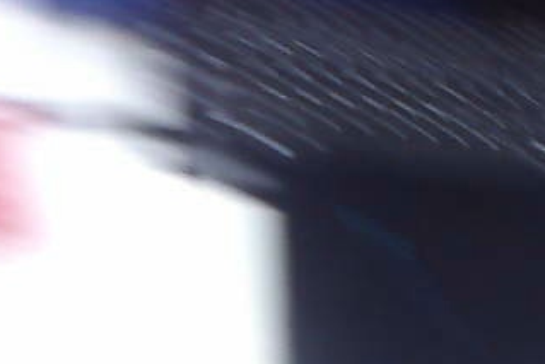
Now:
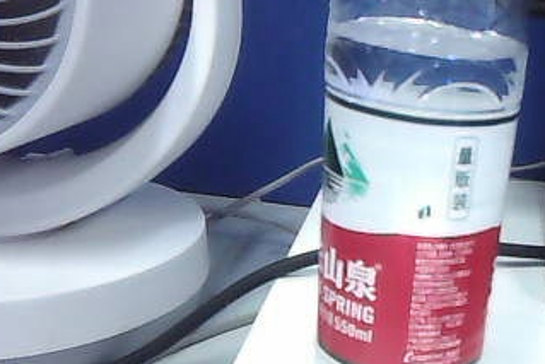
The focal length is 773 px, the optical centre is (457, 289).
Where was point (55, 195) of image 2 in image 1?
out of view
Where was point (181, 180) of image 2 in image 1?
out of view
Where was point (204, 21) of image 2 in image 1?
out of view
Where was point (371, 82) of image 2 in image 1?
out of view
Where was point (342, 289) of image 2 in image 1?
out of view
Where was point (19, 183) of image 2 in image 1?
out of view
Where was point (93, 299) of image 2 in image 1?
out of view
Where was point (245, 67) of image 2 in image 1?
out of view
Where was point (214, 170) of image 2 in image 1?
out of view
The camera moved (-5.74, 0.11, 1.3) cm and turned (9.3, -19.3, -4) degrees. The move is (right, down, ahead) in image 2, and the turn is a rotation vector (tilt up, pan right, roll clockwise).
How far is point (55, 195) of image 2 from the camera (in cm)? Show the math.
In image 1: out of view, so can't triangulate
Depth ≈ 40.0 cm
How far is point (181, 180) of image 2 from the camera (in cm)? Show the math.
In image 1: out of view, so can't triangulate
Depth ≈ 61.2 cm
